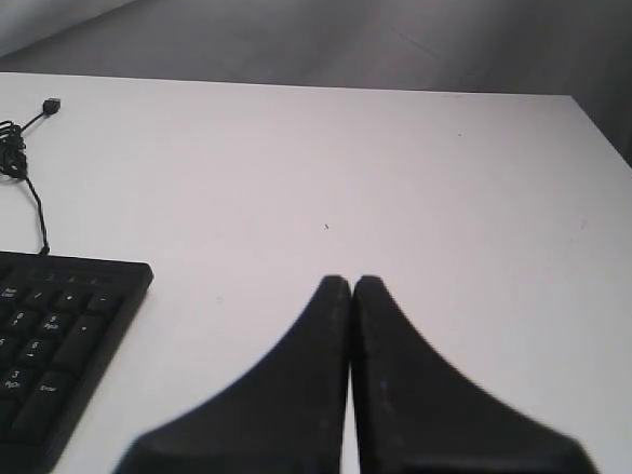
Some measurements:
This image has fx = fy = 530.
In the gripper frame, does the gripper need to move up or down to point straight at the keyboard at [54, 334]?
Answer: down
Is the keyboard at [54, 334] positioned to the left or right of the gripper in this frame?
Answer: left
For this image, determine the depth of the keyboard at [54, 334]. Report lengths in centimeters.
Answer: 30.2 cm
